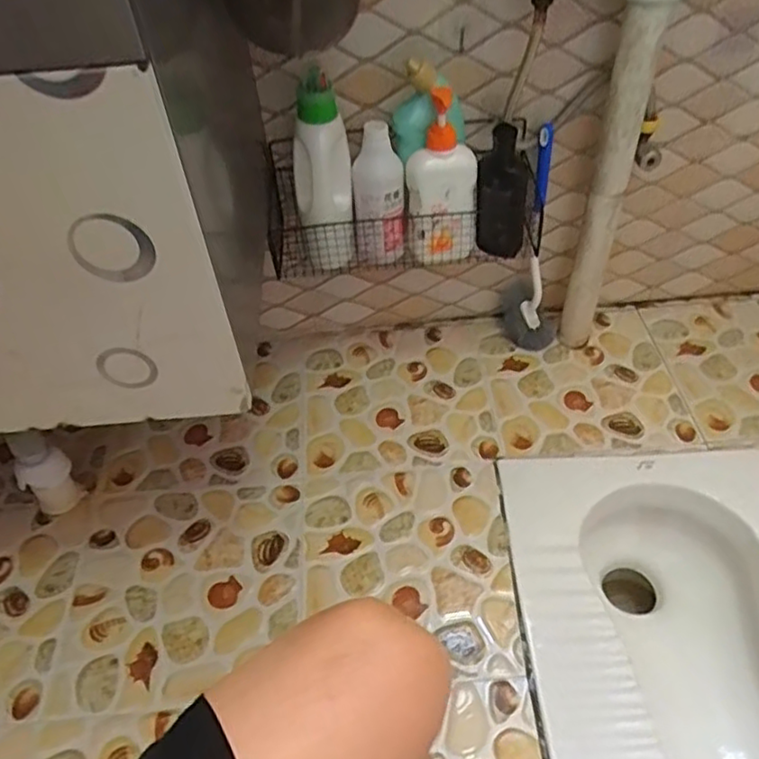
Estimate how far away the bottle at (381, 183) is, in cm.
82.9
